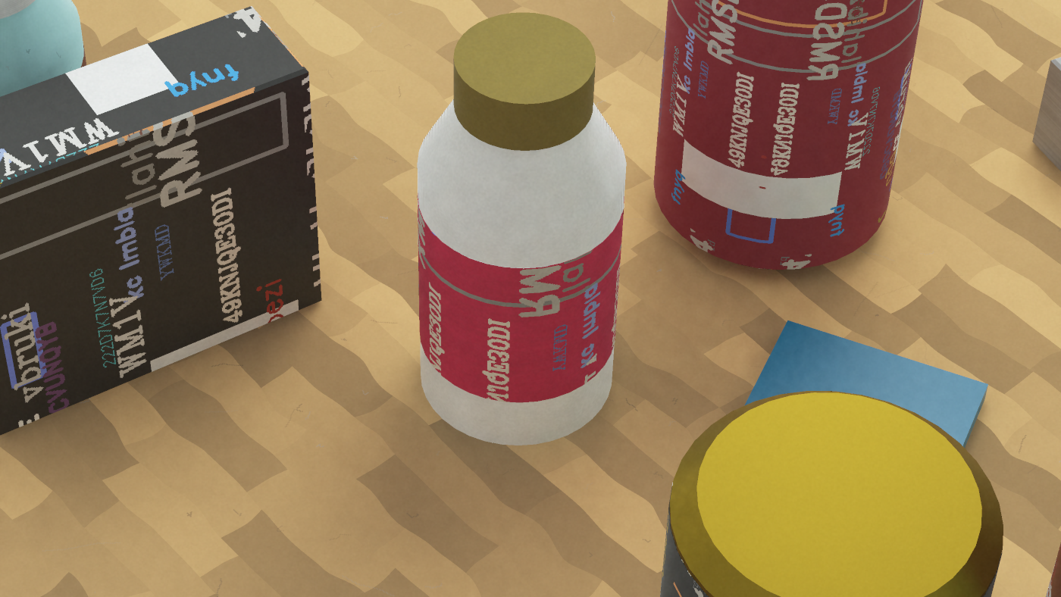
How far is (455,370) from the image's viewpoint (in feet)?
1.83

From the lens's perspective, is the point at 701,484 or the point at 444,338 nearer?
the point at 701,484

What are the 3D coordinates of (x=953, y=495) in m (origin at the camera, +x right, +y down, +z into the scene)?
(0.067, 0.031, 0.387)

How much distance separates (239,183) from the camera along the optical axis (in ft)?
1.83

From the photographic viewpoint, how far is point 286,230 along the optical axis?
577 millimetres

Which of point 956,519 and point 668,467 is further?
point 668,467

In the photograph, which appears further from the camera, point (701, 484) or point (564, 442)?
point (564, 442)

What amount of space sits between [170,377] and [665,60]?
141mm

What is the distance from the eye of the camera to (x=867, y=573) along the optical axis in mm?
376

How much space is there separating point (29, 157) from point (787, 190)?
0.588ft

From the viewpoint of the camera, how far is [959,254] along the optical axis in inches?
24.31

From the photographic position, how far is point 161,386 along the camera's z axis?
0.58 meters

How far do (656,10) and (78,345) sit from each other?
206 mm

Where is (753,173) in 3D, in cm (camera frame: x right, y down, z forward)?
(5.3, -3.0, 58.3)

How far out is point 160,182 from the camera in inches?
21.42

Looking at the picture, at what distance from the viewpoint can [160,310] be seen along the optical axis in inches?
22.46

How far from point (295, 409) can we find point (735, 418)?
0.20 metres
